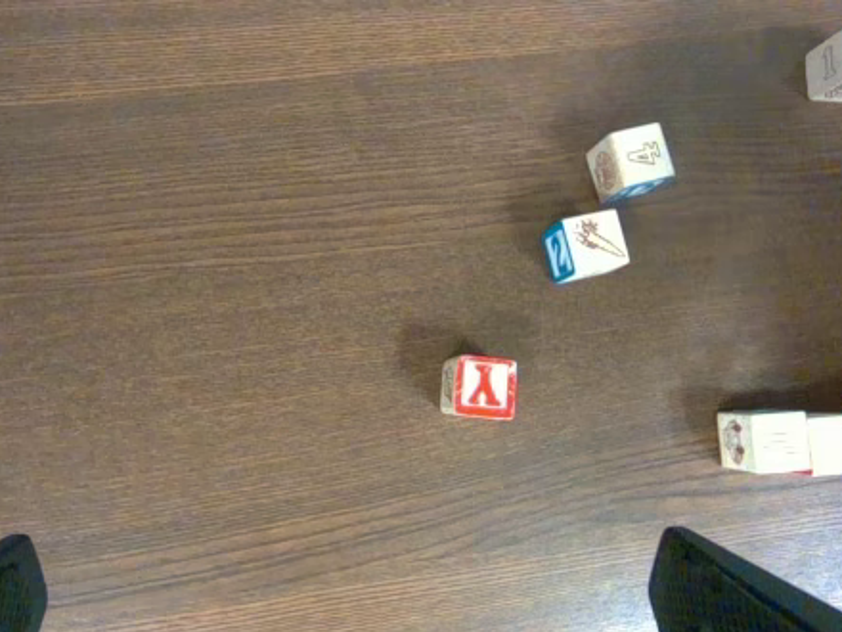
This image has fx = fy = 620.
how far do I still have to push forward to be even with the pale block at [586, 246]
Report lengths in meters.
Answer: 0.243 meters more.
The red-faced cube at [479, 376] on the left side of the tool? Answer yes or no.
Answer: No
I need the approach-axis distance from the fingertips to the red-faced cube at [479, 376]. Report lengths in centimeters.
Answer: Roughly 20.3 centimeters ahead of the tips.
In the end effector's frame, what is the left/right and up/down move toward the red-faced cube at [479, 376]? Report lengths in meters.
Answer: Go 0.064 meters right and 0.079 meters down.
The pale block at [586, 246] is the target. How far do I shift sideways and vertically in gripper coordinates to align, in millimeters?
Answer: You'd move 123 millimeters right and 23 millimeters down.
